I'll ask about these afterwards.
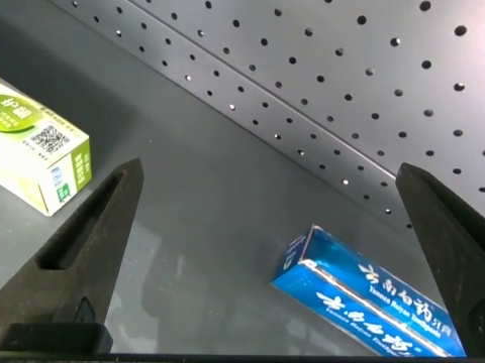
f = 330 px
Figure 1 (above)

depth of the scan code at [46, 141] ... 18 centimetres.
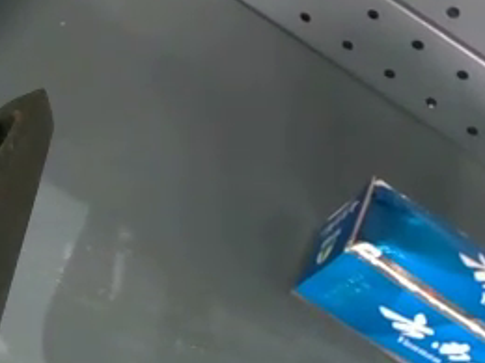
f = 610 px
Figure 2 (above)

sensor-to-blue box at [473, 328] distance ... 21 centimetres.
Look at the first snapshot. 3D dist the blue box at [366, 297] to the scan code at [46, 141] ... 21 centimetres.
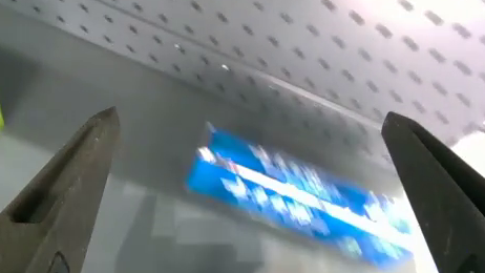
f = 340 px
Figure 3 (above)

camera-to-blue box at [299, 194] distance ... 26 centimetres.
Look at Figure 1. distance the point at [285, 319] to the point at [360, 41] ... 20 centimetres.
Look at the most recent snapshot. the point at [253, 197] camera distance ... 27 centimetres.
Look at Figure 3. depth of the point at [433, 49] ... 27 centimetres.
